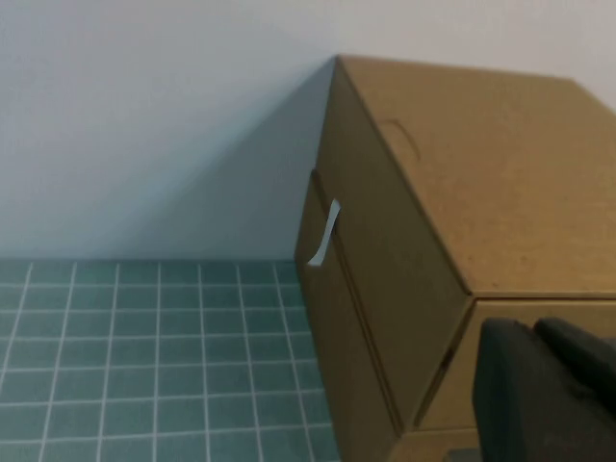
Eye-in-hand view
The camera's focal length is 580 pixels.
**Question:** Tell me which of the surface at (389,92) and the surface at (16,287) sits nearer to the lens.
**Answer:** The surface at (389,92)

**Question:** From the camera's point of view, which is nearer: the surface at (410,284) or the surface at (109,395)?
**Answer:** The surface at (410,284)

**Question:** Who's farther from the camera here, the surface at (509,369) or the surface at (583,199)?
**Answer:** The surface at (583,199)

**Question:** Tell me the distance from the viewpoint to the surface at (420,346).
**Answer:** About 39.5 cm

